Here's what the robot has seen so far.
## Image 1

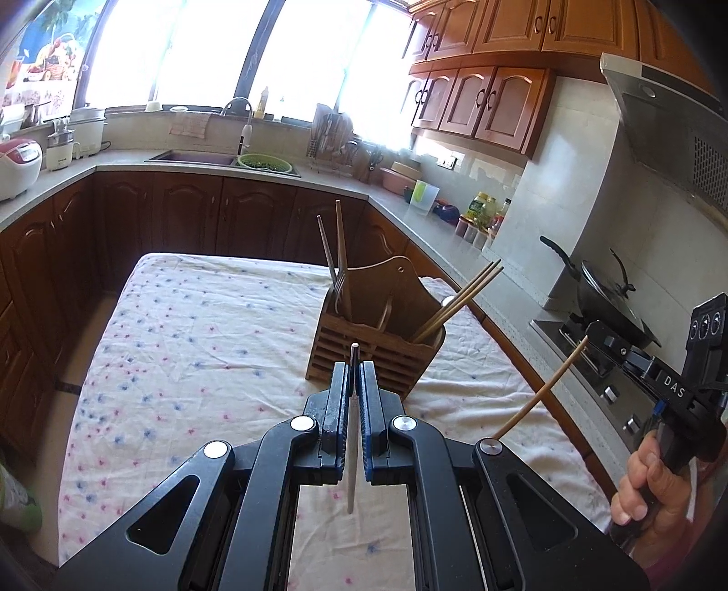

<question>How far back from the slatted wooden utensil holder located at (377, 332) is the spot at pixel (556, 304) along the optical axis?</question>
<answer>469 millimetres</answer>
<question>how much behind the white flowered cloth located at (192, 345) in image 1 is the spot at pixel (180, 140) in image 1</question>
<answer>940 millimetres</answer>
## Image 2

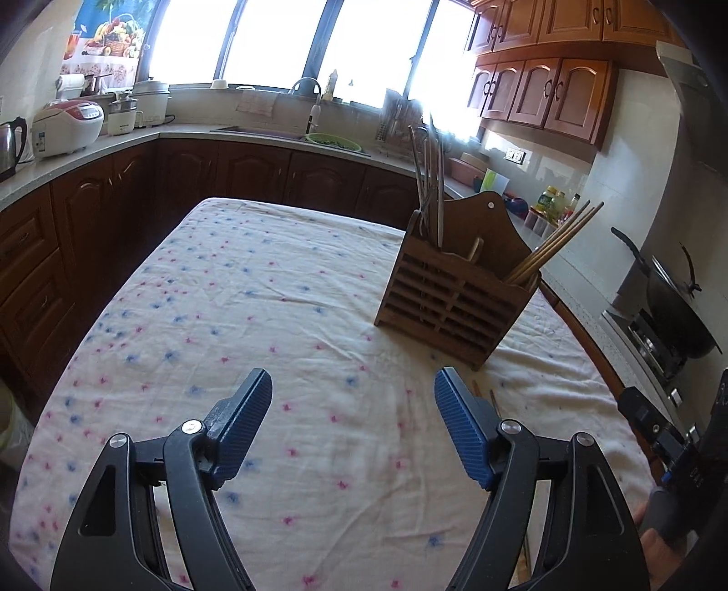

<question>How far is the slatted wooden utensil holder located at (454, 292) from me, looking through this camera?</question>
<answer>272 millimetres</answer>
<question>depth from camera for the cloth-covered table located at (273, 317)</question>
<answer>287 millimetres</answer>
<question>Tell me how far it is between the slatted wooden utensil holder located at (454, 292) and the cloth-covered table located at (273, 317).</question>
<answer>190 millimetres</answer>
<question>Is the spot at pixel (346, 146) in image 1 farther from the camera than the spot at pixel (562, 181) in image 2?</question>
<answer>yes</answer>
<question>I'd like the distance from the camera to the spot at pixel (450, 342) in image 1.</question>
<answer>554 millimetres</answer>
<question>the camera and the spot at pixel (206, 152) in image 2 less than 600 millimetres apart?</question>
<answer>no</answer>
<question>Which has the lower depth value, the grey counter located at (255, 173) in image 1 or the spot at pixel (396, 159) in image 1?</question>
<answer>the grey counter located at (255, 173) in image 1</answer>
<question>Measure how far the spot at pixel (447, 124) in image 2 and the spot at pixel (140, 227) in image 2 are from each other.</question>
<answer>2054 millimetres</answer>
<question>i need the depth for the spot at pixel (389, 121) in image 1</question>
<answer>1732 millimetres</answer>
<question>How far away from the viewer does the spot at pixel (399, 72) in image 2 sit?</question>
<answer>1454 millimetres</answer>
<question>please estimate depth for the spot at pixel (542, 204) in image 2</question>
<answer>1083 millimetres</answer>
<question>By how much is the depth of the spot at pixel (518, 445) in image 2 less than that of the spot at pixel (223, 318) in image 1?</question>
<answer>353 millimetres</answer>
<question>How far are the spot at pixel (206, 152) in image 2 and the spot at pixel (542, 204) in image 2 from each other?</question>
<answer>1638 millimetres</answer>
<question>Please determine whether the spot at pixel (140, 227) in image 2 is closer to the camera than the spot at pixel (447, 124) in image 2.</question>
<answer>yes</answer>
